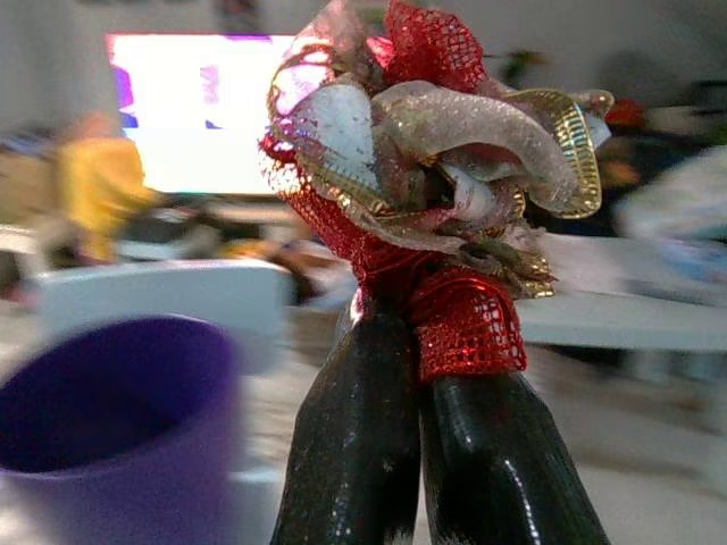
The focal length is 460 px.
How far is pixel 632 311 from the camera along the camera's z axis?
0.87 meters

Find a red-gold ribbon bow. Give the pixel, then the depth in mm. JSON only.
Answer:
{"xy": [432, 149], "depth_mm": 71}

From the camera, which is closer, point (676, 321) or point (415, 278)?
point (415, 278)

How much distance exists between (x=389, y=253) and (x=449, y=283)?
0.01m

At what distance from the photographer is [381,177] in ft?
0.25

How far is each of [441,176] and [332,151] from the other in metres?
0.02

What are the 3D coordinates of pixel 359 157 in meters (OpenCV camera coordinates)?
(0.000, -0.019, 0.079)

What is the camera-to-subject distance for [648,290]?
0.93m

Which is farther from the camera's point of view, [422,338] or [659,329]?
[659,329]

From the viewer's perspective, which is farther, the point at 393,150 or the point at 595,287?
the point at 595,287

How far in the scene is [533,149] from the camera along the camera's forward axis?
73 mm

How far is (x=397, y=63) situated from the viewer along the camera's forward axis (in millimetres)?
81

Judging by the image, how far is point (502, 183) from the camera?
0.08 meters

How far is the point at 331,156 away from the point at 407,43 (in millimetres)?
24

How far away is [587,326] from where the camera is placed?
0.82 m

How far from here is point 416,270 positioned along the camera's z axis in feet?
0.26

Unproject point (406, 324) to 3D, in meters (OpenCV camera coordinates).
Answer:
(0.007, 0.009, 0.075)
